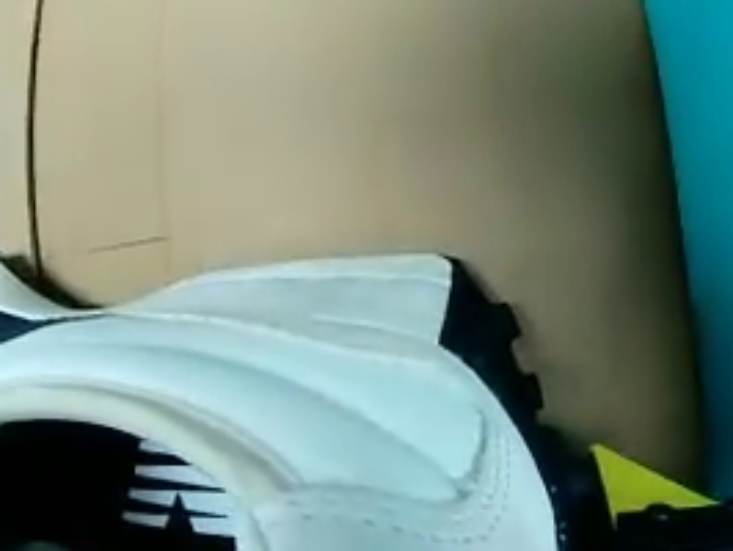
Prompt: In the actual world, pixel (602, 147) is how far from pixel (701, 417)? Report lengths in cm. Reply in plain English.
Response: Around 7.8 cm, point to point.

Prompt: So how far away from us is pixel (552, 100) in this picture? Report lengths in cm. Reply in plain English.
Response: 13.9 cm, roughly.

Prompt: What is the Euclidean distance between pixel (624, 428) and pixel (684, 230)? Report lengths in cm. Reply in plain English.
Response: It comes to 5.5 cm.

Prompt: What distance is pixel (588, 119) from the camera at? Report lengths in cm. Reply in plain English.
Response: I'd say 13.7 cm.

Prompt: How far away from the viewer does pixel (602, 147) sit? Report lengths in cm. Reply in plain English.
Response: That's 13.7 cm.

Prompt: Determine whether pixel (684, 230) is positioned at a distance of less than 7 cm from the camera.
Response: nope

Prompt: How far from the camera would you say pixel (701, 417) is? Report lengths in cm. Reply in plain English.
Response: Estimated at 13.3 cm.

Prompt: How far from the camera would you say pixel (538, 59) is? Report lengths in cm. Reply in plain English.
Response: Looks like 13.9 cm.

